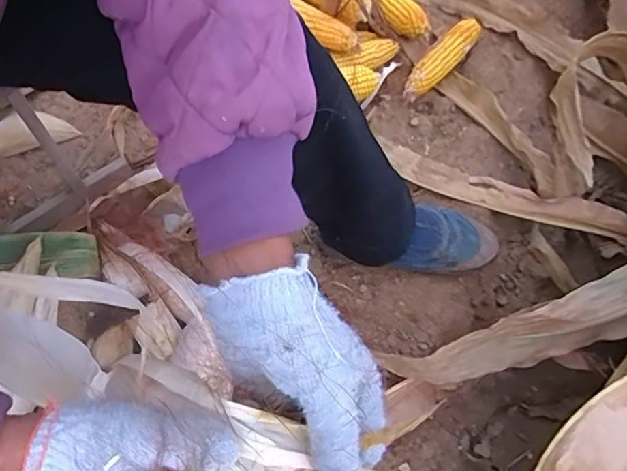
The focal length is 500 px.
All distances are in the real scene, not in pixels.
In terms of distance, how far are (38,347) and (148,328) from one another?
10.69 inches

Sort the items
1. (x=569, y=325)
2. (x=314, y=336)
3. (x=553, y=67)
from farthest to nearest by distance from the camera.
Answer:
(x=553, y=67) > (x=569, y=325) > (x=314, y=336)

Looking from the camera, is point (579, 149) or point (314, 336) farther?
point (579, 149)

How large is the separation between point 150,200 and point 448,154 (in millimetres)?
441

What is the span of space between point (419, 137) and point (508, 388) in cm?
38.6

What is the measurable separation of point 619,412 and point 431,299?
0.997ft

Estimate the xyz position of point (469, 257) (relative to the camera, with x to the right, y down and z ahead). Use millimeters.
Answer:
(193, 30, 683)

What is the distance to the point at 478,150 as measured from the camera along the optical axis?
78.7cm

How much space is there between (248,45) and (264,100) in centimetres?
3.0

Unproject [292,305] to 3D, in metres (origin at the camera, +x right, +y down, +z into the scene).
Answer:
(-0.012, 0.035, 0.252)

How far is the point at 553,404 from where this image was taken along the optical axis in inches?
31.24

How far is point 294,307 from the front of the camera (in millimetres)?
251

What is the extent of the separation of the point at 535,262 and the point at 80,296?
2.172 feet

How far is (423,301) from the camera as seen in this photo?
70.1 centimetres

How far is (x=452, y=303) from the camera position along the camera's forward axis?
701 mm

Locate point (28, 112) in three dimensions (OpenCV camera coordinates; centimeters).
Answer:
(-37.7, -16.3, 61.4)

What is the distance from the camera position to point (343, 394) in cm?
24.4

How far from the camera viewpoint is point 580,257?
850mm

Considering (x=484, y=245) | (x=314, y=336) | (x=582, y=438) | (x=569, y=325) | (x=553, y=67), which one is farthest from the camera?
(x=553, y=67)

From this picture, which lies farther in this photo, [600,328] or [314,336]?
[600,328]

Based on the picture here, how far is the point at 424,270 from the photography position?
2.306 feet

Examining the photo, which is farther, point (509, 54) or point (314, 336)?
point (509, 54)

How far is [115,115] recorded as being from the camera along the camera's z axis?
0.75 meters
